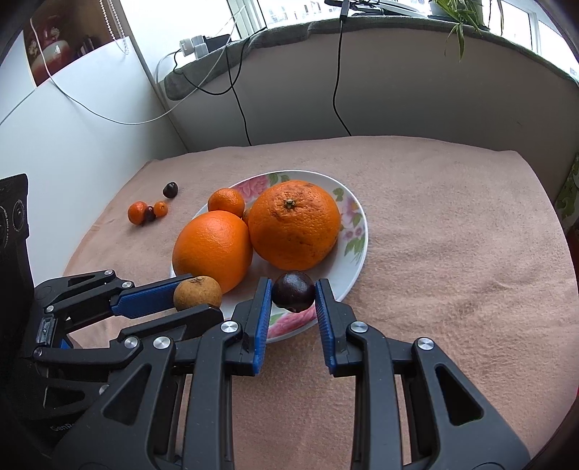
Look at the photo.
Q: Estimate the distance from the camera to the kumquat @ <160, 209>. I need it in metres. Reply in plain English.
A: From the lens, the kumquat @ <160, 209> is about 0.304m away.
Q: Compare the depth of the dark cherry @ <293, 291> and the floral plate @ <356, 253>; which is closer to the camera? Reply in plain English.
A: Looking at the dark cherry @ <293, 291> and the floral plate @ <356, 253>, the camera sits closer to the dark cherry.
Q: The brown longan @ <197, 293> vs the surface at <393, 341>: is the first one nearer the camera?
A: No
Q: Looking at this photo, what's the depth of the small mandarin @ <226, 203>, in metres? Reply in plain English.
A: The camera's distance to the small mandarin @ <226, 203> comes out to 0.204m.
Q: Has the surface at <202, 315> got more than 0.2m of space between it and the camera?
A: No
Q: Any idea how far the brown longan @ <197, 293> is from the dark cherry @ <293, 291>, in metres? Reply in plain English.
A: The distance of the brown longan @ <197, 293> from the dark cherry @ <293, 291> is about 0.051m.
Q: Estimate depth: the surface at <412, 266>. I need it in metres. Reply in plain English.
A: Relative to the camera, the surface at <412, 266> sits at a depth of 0.161m.
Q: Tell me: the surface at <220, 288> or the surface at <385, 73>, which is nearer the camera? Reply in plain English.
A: From the camera's viewpoint, the closer of the surface at <220, 288> and the surface at <385, 73> is the surface at <220, 288>.
